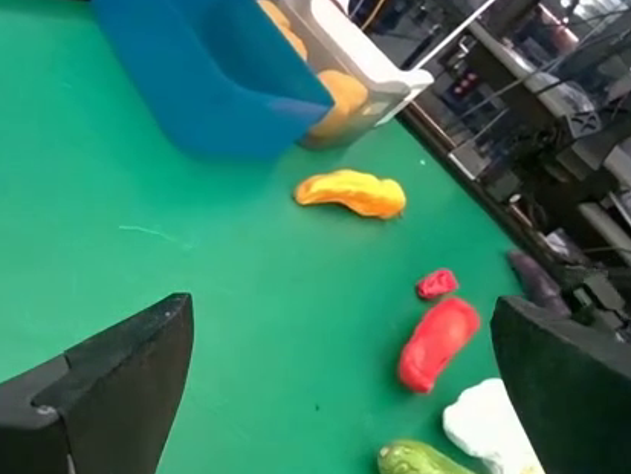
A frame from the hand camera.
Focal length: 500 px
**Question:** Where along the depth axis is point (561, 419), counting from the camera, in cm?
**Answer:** The camera is 8.0 cm from point (561, 419).

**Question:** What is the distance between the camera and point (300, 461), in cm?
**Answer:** About 24.3 cm from the camera.

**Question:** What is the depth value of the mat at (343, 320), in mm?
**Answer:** Somewhere near 336 mm.

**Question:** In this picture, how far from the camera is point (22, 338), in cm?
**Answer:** Depth: 18.9 cm.

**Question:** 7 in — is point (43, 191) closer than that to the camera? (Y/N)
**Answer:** N

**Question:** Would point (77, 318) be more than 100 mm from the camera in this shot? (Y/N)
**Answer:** Y

